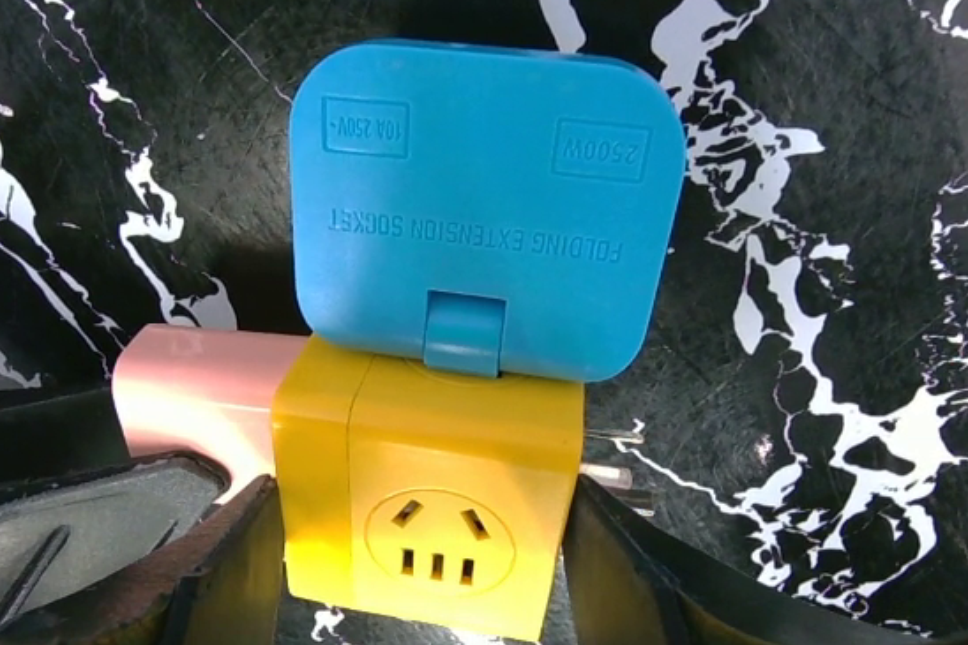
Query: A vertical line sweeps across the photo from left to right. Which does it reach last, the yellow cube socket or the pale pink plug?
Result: The yellow cube socket
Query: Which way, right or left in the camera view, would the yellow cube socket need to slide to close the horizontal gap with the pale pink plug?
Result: Left
